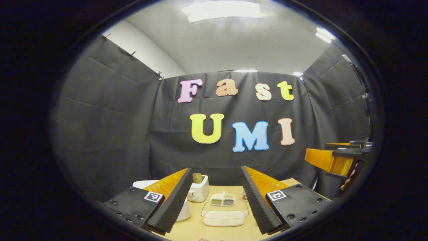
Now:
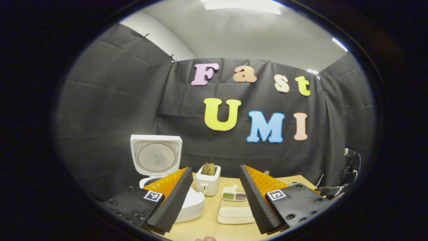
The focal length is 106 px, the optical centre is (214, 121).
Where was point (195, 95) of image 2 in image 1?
[182, 111]
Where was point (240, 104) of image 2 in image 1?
[224, 117]
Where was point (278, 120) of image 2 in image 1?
[262, 128]
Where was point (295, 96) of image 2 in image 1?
[278, 102]
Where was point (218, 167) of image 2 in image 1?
[206, 176]
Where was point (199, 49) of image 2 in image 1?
[186, 64]
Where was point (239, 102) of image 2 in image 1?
[222, 115]
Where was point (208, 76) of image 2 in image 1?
[192, 92]
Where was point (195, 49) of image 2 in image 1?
[183, 63]
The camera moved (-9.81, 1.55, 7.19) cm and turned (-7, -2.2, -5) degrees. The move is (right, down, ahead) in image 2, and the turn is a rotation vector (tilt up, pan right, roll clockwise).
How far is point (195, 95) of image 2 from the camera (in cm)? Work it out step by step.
Match in image 1: (182, 111)
Lens distortion: too large to triangulate
Depth by eye ~ 101.8 cm
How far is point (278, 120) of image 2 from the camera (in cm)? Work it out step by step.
Match in image 1: (262, 128)
Lens distortion: too large to triangulate
Depth by eye ~ 84.6 cm
